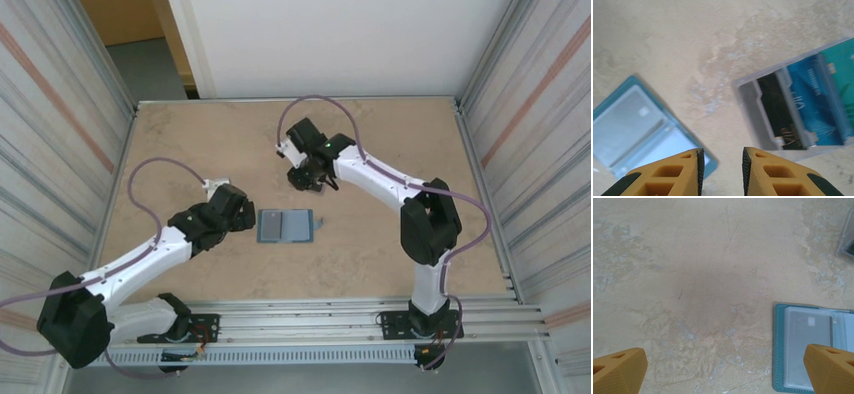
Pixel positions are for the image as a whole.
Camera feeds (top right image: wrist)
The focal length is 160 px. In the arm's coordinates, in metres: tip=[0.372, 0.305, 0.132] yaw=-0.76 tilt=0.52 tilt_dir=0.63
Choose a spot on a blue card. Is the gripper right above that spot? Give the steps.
Blue card: at (809, 94)
Where the gripper would land: (715, 126)
Gap right in the image ≈ 0.094 m
Gap up in the image ≈ 0.040 m
Image right, in the arm's axes = (cos(yaw), sin(yaw)) = (cos(-0.76), sin(-0.76)) = (0.725, -0.689)
Image up, in the arm's axes = (-sin(yaw), cos(yaw)) = (0.689, 0.725)
Move = gap right · image right + gap up · image up = 0.094 · (0.725, -0.689) + 0.040 · (0.689, 0.725) = (0.096, -0.036) m
New position = tip + move = (0.372, 0.305) + (0.096, -0.036) = (0.468, 0.269) m
Distance to move = √(0.096² + (-0.036)²) = 0.103 m
Lined up (within 0.02 m)? 0.103 ≥ 0.02, so no
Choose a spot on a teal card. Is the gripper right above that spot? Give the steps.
Teal card: at (841, 73)
Where the gripper would land: (715, 126)
Gap right in the image ≈ 0.122 m
Gap up in the image ≈ 0.060 m
Image right, in the arm's axes = (cos(yaw), sin(yaw)) = (cos(-0.76), sin(-0.76)) = (0.725, -0.689)
Image up, in the arm's axes = (-sin(yaw), cos(yaw)) = (0.689, 0.725)
Move = gap right · image right + gap up · image up = 0.122 · (0.725, -0.689) + 0.060 · (0.689, 0.725) = (0.130, -0.041) m
New position = tip + move = (0.372, 0.305) + (0.130, -0.041) = (0.502, 0.264) m
Distance to move = √(0.130² + (-0.041)²) = 0.136 m
Lined up (within 0.02 m)? 0.136 ≥ 0.02, so no
